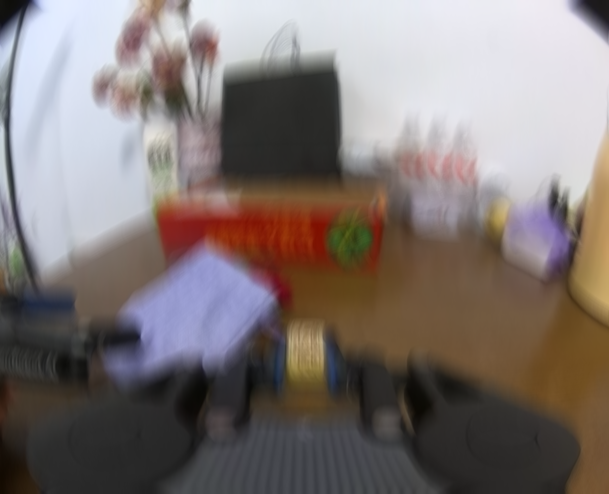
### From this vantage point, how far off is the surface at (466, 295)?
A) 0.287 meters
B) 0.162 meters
A

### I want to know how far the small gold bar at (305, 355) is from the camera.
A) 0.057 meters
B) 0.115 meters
B

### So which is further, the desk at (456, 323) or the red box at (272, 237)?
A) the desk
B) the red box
B

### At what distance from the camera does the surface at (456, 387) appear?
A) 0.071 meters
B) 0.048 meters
A

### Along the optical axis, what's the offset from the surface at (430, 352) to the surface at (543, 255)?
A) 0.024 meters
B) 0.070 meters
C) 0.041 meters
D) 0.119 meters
D

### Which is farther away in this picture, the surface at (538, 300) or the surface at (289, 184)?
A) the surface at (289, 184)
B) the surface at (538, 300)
A

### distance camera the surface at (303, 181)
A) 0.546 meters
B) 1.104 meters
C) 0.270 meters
A

